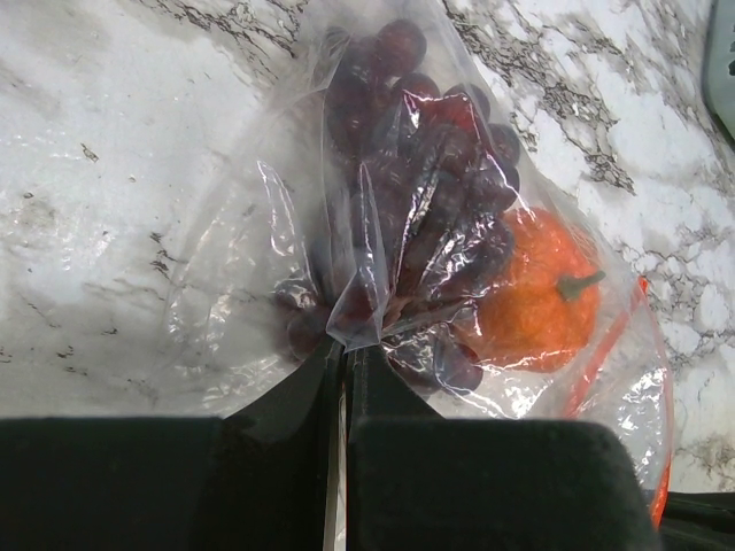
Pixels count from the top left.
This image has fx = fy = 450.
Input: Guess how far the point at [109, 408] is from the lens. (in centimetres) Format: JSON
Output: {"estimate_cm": 14.6}
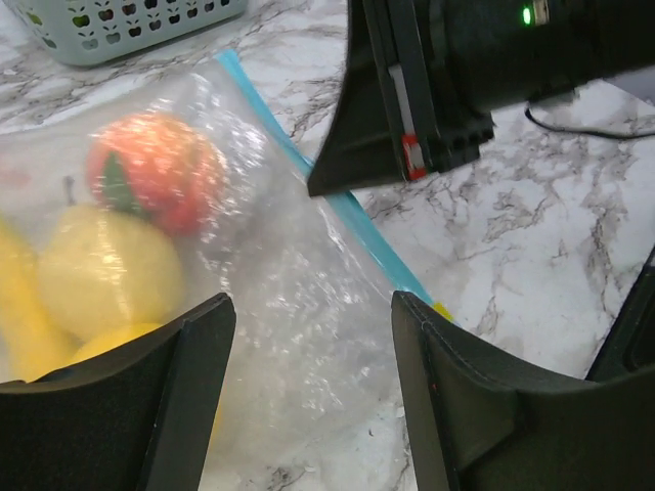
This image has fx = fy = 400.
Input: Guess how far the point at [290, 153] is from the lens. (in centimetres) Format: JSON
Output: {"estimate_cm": 36.8}
